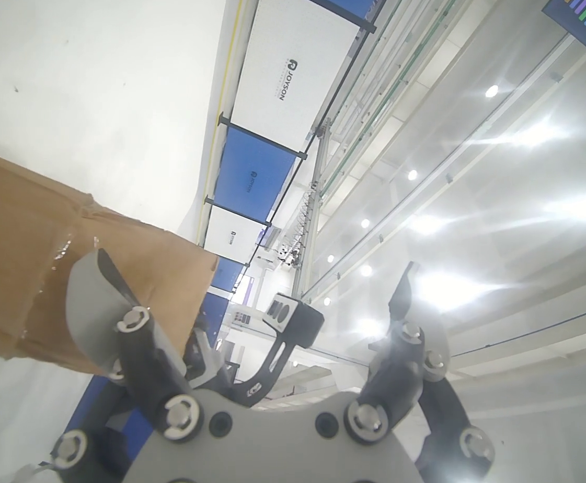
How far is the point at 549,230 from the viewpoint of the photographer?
136.00 inches

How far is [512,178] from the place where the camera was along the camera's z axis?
144.85 inches

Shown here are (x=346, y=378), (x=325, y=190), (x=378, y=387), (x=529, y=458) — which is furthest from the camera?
(x=325, y=190)

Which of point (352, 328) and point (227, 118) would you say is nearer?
point (227, 118)

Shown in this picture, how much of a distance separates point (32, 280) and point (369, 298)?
640.5 centimetres

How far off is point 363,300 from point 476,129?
13.325ft

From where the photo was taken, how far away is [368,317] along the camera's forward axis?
19.686 feet

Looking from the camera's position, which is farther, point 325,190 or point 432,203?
point 325,190

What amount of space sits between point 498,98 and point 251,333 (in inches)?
240.18

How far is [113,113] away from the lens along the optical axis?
217 millimetres

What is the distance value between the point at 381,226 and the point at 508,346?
2.96 m

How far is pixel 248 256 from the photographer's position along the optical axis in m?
4.73

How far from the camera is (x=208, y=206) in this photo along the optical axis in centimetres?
404.0

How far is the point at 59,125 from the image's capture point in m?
0.16

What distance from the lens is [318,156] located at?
21.716ft

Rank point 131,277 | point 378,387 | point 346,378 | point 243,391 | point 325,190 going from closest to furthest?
point 378,387 < point 131,277 < point 243,391 < point 346,378 < point 325,190

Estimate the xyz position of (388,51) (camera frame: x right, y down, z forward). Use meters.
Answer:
(1.726, -3.437, 4.604)

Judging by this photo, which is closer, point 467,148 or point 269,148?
point 269,148

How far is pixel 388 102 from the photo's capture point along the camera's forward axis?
5.11 m

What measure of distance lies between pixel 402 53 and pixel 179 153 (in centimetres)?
563.8

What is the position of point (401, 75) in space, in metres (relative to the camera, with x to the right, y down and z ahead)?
(1.963, -3.014, 4.638)

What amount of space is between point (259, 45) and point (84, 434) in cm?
315.2

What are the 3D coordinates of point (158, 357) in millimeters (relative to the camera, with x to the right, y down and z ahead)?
(-41, 35, 71)
